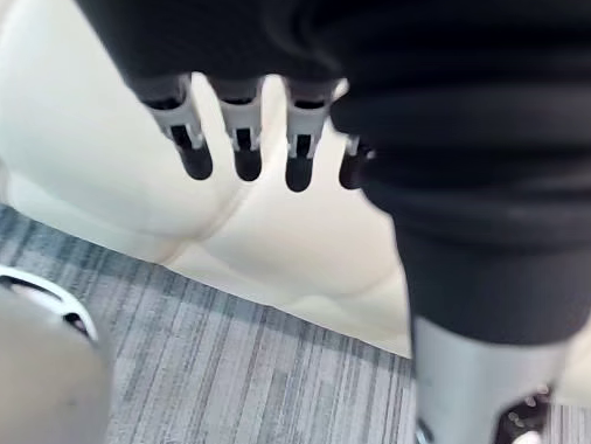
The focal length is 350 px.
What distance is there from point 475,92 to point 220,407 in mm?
624

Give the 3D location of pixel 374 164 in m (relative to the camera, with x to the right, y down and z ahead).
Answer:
(0.014, -0.010, 0.067)

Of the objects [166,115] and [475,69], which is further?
[166,115]

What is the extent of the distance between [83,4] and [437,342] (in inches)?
4.18

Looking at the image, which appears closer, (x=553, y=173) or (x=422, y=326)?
(x=553, y=173)

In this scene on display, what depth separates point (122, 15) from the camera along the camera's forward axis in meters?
0.069

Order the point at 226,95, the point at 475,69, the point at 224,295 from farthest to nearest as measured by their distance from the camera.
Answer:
the point at 224,295
the point at 226,95
the point at 475,69

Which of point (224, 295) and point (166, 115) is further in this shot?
point (224, 295)

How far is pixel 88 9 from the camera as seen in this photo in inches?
2.82

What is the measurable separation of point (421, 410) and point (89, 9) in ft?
0.428

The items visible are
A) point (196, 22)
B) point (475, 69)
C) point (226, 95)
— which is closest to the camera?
point (475, 69)

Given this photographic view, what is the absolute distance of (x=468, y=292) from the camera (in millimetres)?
75

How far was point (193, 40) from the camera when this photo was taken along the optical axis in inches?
2.91

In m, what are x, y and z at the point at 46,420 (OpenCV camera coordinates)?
(-0.123, 0.097, 0.160)

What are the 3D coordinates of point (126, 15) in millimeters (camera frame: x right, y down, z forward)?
(-33, -39, 69)

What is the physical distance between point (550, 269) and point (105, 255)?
557mm

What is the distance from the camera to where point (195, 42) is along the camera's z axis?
0.074 m

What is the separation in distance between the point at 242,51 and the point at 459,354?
8.3 centimetres

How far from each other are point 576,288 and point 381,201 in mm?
40

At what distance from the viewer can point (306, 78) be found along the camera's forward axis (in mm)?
82

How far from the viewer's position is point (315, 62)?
2.76 inches

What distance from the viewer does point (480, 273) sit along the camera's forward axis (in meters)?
0.071

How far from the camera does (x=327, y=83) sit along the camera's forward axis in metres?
0.104
